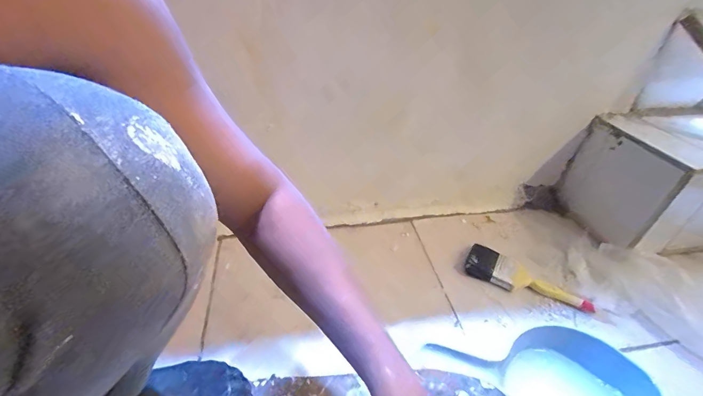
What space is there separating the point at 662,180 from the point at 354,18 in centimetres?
60.5

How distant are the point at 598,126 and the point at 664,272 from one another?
0.298 m

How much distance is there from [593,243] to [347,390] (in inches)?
23.05

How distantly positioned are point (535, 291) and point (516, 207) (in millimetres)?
271

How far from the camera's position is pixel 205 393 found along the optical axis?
415 millimetres

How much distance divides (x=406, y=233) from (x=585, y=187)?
1.310 ft

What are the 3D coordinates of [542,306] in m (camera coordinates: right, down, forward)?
(0.329, 0.186, 0.575)

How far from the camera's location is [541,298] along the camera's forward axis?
586 mm

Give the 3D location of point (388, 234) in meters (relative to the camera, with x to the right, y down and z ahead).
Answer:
(0.079, 0.078, 0.725)

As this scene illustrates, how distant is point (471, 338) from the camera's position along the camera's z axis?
0.530 metres

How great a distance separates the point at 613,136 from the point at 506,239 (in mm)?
281

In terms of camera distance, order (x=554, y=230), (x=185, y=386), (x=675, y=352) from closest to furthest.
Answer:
(x=185, y=386), (x=675, y=352), (x=554, y=230)

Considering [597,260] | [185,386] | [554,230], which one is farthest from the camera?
[554,230]

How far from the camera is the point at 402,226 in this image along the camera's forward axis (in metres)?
0.732

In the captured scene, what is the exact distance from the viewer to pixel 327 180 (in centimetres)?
74.2

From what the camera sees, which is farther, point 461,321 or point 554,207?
point 554,207

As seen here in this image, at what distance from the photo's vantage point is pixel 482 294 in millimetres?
591

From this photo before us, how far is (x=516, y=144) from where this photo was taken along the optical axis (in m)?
0.832

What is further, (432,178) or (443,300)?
(432,178)

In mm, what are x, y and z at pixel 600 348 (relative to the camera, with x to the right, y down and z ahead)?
(309, 186, 413)

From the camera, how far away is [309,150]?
0.724 meters

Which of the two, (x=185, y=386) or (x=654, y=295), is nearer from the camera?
(x=185, y=386)

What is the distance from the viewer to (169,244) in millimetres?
144
